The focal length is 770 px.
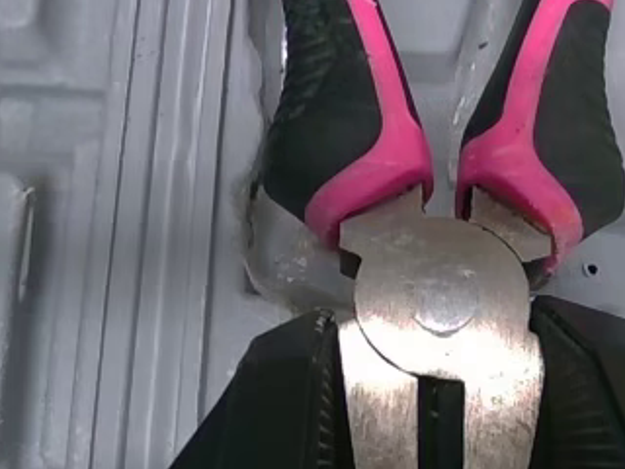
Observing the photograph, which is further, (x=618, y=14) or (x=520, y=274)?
(x=618, y=14)

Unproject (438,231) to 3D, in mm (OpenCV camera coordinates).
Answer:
(15, 0, 93)

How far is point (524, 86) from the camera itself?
10.4 cm

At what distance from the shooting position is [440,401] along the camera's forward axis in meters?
0.082

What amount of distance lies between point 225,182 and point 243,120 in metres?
0.012

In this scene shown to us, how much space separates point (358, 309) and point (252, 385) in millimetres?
19

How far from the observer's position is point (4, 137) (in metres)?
0.154

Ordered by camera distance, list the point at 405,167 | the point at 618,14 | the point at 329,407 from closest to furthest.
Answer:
the point at 329,407 → the point at 405,167 → the point at 618,14

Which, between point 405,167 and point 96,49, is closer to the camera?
point 405,167

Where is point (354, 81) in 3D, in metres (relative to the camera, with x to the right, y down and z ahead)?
(0.006, -0.021, 0.106)

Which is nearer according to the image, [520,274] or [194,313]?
[520,274]

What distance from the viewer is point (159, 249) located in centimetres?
14.0

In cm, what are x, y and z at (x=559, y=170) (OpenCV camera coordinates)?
(3.2, -0.8, 9.9)

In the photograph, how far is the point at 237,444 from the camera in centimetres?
6.8

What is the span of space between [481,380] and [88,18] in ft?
0.379

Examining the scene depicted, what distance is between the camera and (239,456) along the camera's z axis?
0.220 feet

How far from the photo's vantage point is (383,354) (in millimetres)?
84

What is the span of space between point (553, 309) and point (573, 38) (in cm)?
4.5

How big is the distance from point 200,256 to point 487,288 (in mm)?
64

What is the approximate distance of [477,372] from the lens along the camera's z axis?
3.27 inches

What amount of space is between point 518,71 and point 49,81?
0.096m

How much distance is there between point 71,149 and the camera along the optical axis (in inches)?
6.03

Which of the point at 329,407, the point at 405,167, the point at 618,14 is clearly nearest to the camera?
the point at 329,407
